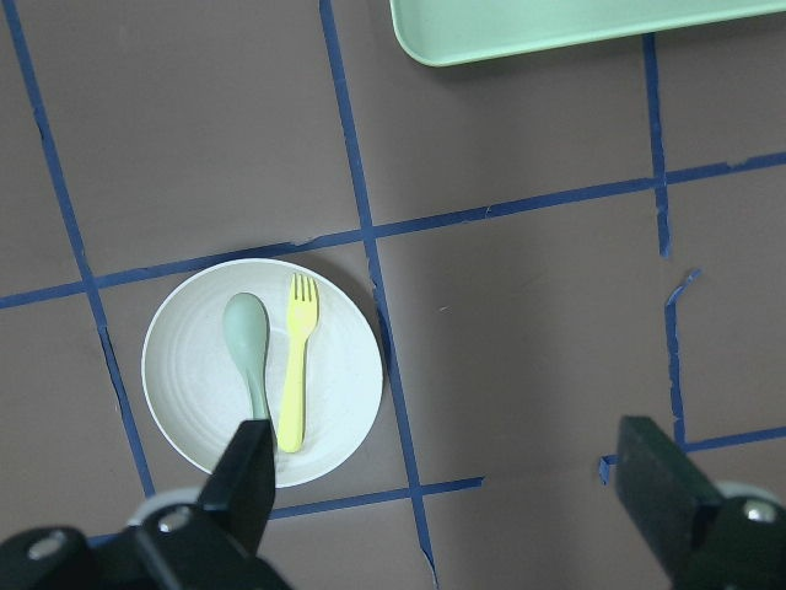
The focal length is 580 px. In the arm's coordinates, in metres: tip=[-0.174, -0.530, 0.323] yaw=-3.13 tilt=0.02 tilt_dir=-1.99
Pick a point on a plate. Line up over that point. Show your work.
Plate: at (192, 381)
Going straight down, the gripper lands at: (422, 267)
Error right in the image ≈ -0.200 m
Error up in the image ≈ -0.097 m
Image right, in the arm's axes = (cos(yaw), sin(yaw)) = (cos(-3.13), sin(-3.13)) = (-1.000, -0.012)
Image up, in the arm's axes = (-sin(yaw), cos(yaw)) = (0.012, -1.000)
Move = error right × image right + error up × image up = -0.200 × (-1.000, -0.012) + (-0.097) × (0.012, -1.000) = (0.199, 0.099) m
Target = tip + move = (-0.174, -0.530) + (0.199, 0.099) = (0.025, -0.431) m
Length of the move = √(0.199² + 0.099²) = 0.222 m
Lined up already (within 0.02 m)? 0.222 ≥ 0.02, so no
